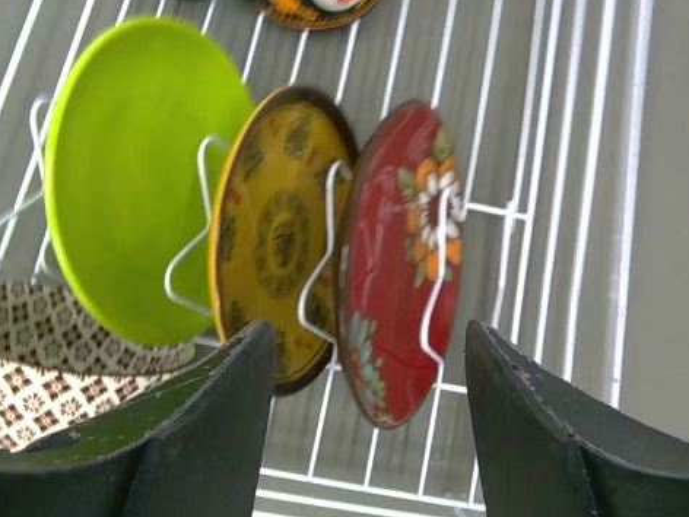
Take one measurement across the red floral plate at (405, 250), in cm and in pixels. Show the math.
Actual size ~ 15.2 cm
Edge pixels: (381, 428), (421, 102)
Size in pixels = sqrt((421 - 381)**2 + (428 - 102)**2) = 328 px
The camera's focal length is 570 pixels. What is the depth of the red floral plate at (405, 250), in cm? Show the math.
Distance from the camera = focal length * actual size / size in pixels = 570 * 15.2 / 328 = 26.4 cm
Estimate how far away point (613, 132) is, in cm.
40.1
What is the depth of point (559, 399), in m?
0.093
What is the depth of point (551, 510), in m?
0.077
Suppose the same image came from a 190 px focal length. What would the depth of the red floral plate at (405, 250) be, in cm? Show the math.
Distance from the camera = focal length * actual size / size in pixels = 190 * 15.2 / 328 = 8.8 cm
